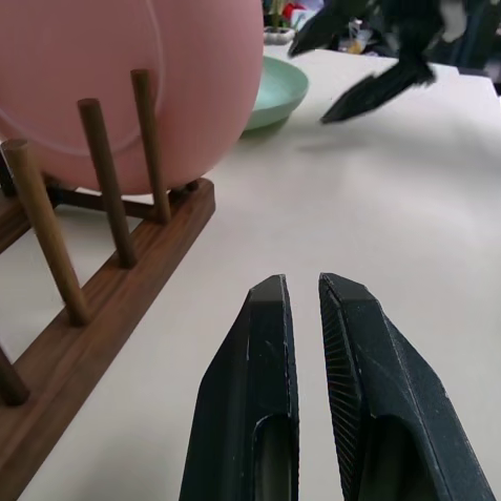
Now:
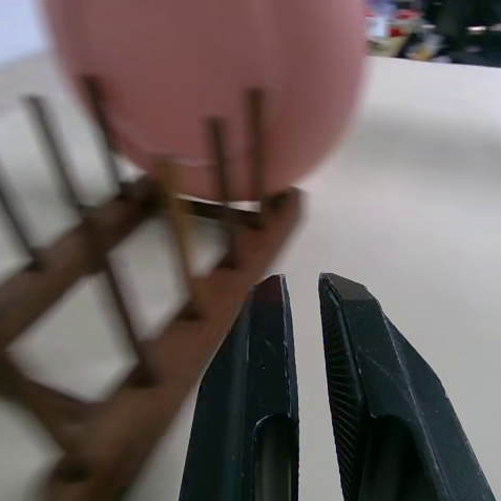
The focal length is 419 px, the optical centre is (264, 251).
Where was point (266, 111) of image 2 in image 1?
[154, 95]
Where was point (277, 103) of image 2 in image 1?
[165, 86]
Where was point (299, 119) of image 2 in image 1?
[191, 103]
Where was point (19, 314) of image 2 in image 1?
out of view
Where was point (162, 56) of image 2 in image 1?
[34, 31]
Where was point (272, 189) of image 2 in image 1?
[169, 180]
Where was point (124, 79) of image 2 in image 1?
out of view
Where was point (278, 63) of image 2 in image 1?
[162, 41]
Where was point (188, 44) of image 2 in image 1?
[62, 18]
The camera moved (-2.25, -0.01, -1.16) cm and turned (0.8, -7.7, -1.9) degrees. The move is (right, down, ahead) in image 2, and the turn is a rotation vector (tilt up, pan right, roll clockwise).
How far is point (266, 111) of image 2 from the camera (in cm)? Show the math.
In image 1: (154, 95)
Lens distortion: small
With the camera's turn undone = (154, 95) rotated by (-0.8, 7.7, 1.9) degrees = (218, 103)
Parallax in x = 218 - 266 = -48 px
Pixels from centre = 218 - 264 = -46 px
Depth = (focal length * move right - pixels from centre * move ahead) / parallax = (419 * (-2.25) - (-46) * (-1.16)) / (-48) = (-942.75 - 53.36) / (-48) = -996.11 / (-48) = 20.8 cm
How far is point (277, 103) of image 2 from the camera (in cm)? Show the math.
In image 1: (165, 86)
Lens distortion: small
With the camera's turn undone = (165, 86) rotated by (-0.8, 7.7, 1.9) degrees = (229, 94)
Parallax in x = 229 - 277 = -48 px
Pixels from centre = 229 - 264 = -35 px
Depth = (focal length * move right - pixels from centre * move ahead) / parallax = (419 * (-2.25) - (-35) * (-1.16)) / (-48) = (-942.75 - 40.6) / (-48) = -983.35 / (-48) = 20.5 cm
